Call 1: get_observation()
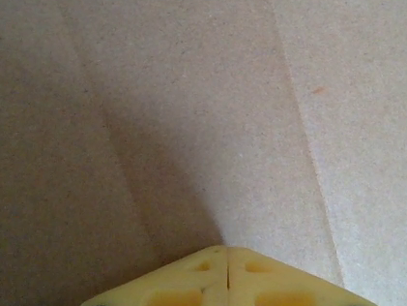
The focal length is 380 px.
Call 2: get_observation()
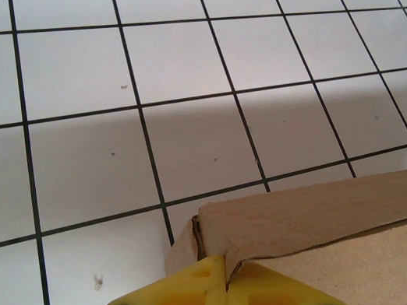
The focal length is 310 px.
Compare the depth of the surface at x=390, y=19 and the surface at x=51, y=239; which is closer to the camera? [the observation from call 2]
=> The closer one is the surface at x=51, y=239.
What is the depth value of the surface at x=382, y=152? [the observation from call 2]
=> Around 333 mm.
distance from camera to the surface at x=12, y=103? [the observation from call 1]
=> About 72 mm from the camera.
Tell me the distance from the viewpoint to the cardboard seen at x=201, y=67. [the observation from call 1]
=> The camera is 89 mm from the cardboard seen at x=201, y=67.
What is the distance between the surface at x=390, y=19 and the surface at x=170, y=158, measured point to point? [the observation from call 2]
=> Looks like 375 mm.
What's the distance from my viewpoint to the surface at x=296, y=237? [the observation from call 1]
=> Looks like 110 mm.
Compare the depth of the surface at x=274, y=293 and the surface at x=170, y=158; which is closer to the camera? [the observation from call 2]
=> I'd say the surface at x=274, y=293.
